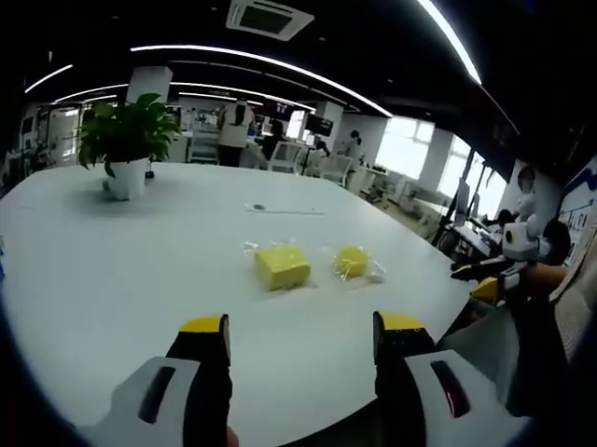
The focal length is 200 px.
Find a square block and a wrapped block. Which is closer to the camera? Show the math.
Square block: at (283, 265), depth ≈ 34.2 cm
Wrapped block: at (352, 261), depth ≈ 42.4 cm
Compare the depths: 34.2 < 42.4
Answer: square block
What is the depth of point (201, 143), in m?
2.66
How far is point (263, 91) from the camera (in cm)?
552.4
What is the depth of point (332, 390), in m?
0.18
